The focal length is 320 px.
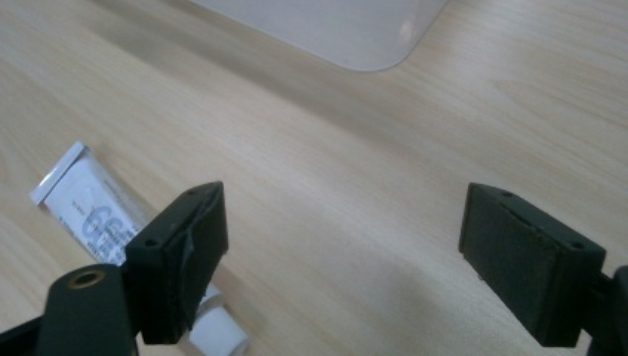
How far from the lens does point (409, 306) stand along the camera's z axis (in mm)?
126

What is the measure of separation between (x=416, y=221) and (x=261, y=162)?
0.08 meters

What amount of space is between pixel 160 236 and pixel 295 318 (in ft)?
0.26

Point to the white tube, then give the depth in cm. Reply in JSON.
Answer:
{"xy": [92, 212], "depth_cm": 13.9}

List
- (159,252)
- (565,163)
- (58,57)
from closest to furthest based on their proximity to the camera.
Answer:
(159,252) < (565,163) < (58,57)

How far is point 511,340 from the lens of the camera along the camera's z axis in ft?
0.39

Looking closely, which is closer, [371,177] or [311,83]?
[371,177]

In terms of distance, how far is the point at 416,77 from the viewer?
179 millimetres

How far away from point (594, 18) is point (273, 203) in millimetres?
220

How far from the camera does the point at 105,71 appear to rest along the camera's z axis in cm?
19.6

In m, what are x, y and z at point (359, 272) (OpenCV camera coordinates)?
(0.019, 0.039, 0.133)

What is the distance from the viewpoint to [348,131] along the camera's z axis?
0.17 meters

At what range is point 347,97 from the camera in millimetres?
176

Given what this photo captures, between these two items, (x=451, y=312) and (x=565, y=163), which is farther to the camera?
(x=565, y=163)

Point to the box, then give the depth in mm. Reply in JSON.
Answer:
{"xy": [348, 28], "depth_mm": 198}

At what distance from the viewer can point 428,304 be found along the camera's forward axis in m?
0.13

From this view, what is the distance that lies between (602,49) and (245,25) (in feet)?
0.69

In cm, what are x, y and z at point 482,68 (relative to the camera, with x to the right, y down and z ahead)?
(9.5, -6.1, 18.0)

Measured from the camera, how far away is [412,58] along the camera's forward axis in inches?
7.35
